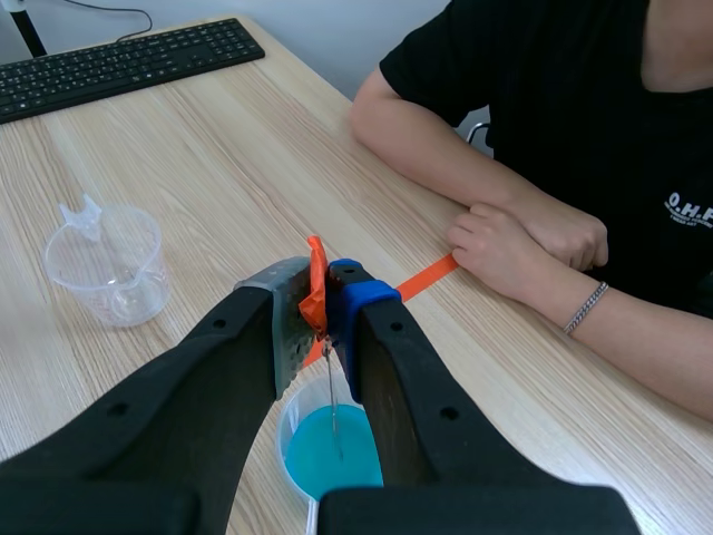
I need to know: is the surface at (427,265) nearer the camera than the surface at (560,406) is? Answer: no
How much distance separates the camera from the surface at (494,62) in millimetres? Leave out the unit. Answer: 497
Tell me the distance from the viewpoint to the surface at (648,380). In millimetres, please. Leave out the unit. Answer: 420
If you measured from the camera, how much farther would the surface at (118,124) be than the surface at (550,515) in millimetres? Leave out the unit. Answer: 555
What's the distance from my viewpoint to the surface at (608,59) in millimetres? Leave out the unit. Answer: 433
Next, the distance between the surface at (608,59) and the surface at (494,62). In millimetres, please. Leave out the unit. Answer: 119
